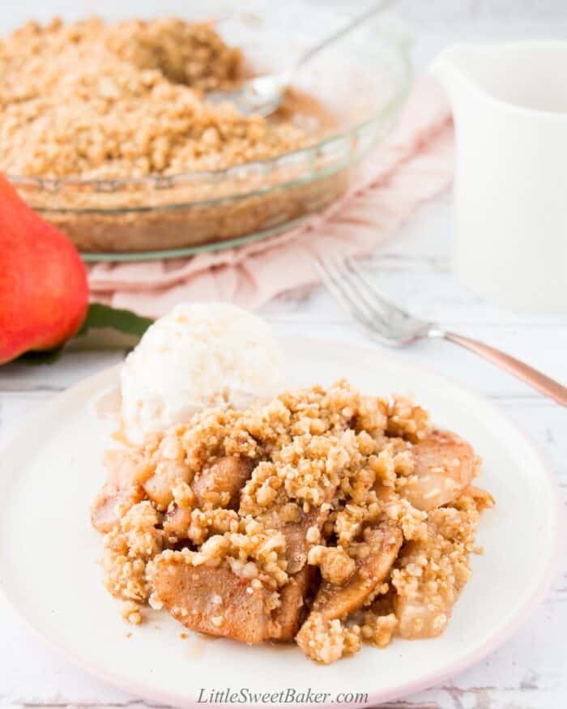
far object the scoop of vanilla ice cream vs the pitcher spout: The pitcher spout.
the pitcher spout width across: 0.026 meters.
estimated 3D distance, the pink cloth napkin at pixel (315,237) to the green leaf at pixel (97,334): 0.137 meters.
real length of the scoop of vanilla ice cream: 0.060 meters.
